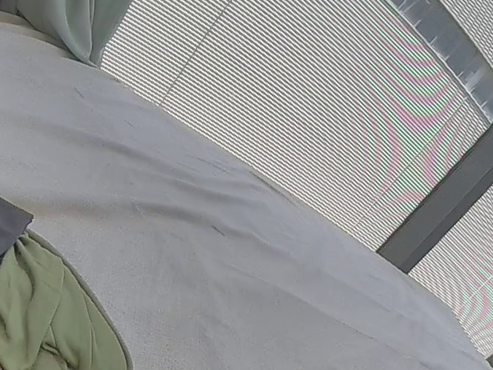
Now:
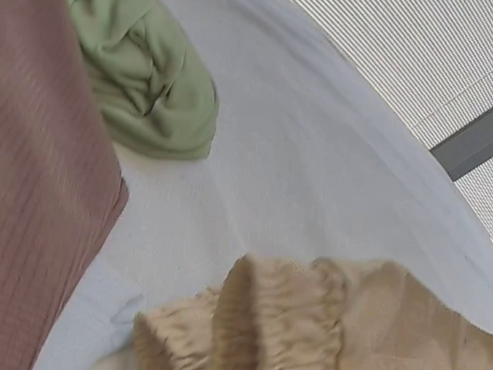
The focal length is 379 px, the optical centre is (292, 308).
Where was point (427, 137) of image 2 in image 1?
[379, 232]
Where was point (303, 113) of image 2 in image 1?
[227, 304]
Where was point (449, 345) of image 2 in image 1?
out of view
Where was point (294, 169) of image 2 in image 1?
out of view
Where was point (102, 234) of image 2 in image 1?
out of view
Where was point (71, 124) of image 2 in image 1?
out of view
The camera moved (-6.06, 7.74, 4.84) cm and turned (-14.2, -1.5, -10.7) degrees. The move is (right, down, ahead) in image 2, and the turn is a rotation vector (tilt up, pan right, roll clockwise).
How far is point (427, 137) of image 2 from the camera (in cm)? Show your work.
Same point in image 1: (379, 232)
Lens distortion: too large to triangulate
Estimated depth: about 136.9 cm
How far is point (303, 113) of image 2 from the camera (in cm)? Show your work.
Same point in image 1: (227, 304)
Lens distortion: too large to triangulate
Estimated depth: about 35.8 cm
